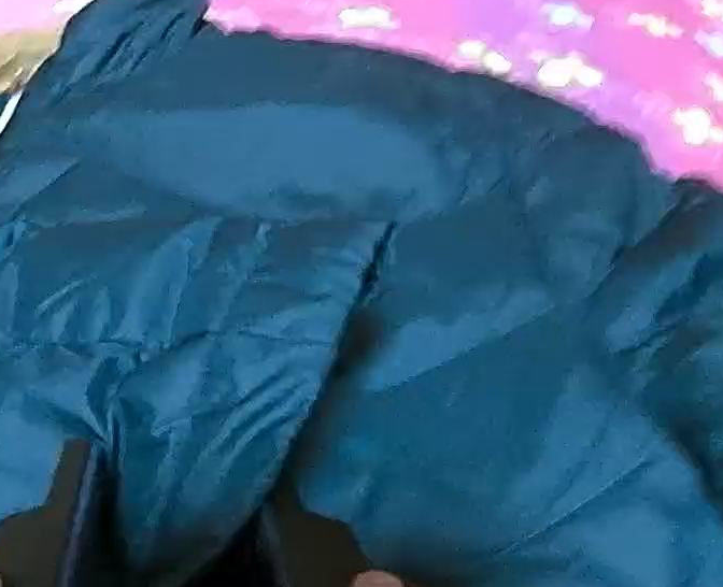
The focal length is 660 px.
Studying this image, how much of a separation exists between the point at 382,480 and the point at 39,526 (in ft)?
0.301

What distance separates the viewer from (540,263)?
0.210m

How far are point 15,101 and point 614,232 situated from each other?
0.874 feet

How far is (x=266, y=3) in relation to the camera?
0.395m

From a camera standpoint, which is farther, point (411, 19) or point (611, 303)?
point (411, 19)

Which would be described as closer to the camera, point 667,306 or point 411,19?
point 667,306

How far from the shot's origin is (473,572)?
142 millimetres

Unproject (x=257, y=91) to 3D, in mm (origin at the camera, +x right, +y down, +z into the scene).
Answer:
(-39, -81, 255)

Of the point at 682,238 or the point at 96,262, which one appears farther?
the point at 682,238

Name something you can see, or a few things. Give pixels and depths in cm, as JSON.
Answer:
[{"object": "teal quilted jacket", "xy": [150, 257], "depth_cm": 15.4}]

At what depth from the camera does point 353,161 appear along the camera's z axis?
0.781ft

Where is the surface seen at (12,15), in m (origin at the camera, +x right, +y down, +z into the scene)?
(-0.230, -0.198, 0.380)

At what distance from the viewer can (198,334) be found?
0.140 m

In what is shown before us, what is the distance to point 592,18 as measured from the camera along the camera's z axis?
1.420 feet

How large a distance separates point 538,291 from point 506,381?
0.119 ft

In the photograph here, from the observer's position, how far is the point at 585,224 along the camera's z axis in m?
0.221

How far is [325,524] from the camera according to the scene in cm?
9.9

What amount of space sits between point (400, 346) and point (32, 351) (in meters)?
0.100
